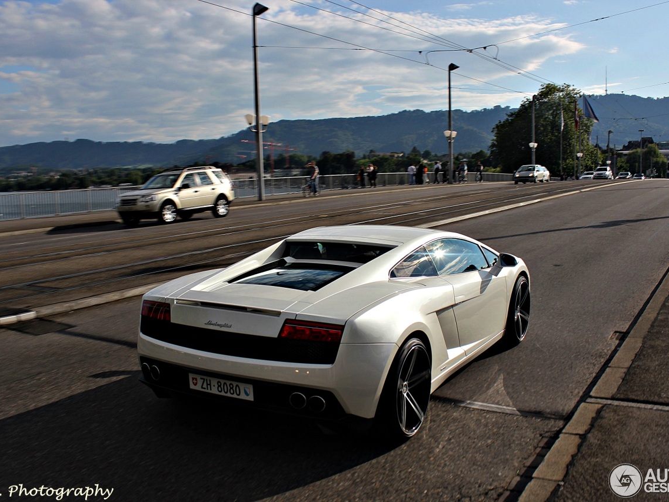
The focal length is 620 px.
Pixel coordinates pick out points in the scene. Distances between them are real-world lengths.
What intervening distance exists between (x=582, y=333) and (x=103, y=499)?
15.9 feet

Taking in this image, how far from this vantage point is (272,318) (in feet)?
11.3

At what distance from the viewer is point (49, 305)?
763 centimetres

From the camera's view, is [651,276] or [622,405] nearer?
[622,405]

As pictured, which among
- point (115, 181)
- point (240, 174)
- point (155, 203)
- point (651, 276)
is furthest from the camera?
point (240, 174)

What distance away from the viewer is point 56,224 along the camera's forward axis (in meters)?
21.8

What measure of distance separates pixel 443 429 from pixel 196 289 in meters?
1.81

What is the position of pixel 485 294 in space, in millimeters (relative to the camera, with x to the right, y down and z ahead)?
(1221, 353, 5025)

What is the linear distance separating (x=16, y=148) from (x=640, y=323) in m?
62.2

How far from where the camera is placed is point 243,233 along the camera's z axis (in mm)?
16537

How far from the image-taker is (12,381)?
485 centimetres

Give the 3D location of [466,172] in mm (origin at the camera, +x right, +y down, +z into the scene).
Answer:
(12151, -7222, 57108)

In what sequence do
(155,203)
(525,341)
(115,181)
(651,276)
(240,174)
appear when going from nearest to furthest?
(525,341) → (651,276) → (155,203) → (115,181) → (240,174)

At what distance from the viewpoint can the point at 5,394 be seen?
14.9ft

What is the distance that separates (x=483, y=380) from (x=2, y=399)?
3.63m

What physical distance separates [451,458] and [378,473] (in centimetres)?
47

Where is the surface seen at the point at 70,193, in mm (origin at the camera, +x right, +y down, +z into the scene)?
(-11254, -2432, 25941)

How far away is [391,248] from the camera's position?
4563 mm

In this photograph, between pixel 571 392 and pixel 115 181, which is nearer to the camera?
pixel 571 392

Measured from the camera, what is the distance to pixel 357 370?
3.33 m

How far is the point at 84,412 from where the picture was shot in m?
4.18

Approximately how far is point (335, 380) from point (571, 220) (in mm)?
16478
